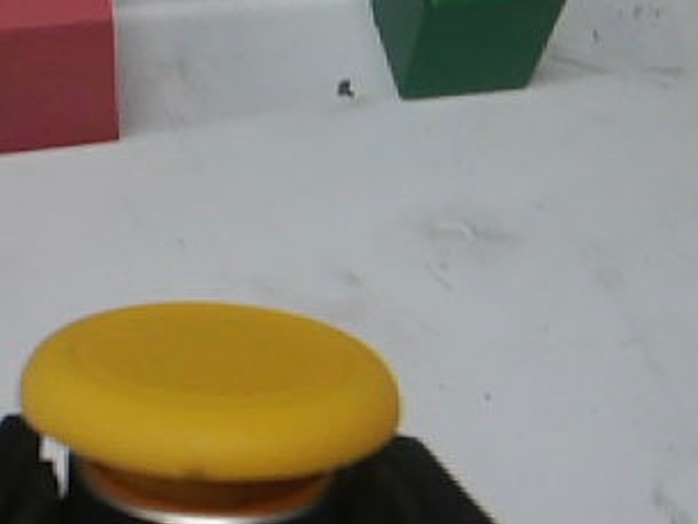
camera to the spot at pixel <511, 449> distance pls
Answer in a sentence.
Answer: Looking through the camera, the spot at pixel <511, 449> is about 0.344 m away.
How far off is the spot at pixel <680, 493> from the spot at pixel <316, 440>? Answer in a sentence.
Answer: The actual distance between the spot at pixel <316, 440> and the spot at pixel <680, 493> is close to 0.265 m.
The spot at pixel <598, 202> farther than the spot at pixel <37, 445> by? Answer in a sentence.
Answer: The distance from the camera to the spot at pixel <598, 202> exceeds that to the spot at pixel <37, 445> by 0.286 m.
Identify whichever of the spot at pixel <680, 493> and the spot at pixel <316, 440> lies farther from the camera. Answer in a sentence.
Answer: In this photo, of the spot at pixel <680, 493> and the spot at pixel <316, 440>, the more distant one is the spot at pixel <680, 493>.
